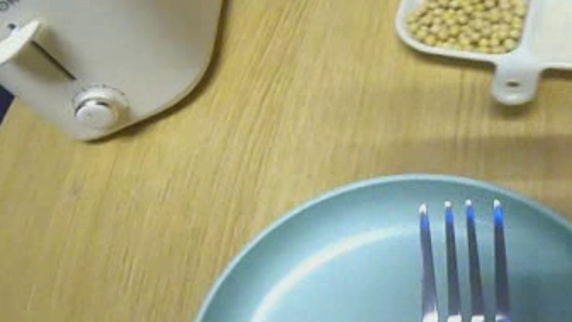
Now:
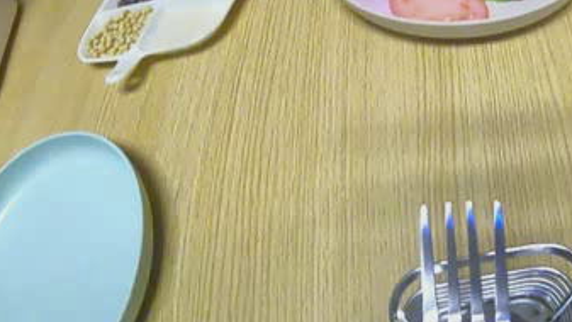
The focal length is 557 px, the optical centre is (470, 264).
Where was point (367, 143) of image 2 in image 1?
out of view
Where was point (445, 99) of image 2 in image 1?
out of view
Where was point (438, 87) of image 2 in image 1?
out of view
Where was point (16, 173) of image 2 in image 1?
[321, 223]
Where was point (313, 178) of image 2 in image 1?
out of view
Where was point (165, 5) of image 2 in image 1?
out of view
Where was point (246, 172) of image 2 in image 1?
out of view
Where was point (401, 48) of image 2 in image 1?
out of view
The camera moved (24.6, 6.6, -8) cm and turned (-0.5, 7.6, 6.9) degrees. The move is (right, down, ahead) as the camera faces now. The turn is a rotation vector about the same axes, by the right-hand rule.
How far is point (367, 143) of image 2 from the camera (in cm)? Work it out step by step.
Same point in image 1: out of view, so can't triangulate
Estimated depth ≈ 33.6 cm
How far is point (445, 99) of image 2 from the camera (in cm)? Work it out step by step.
Same point in image 1: out of view, so can't triangulate
Estimated depth ≈ 34.3 cm
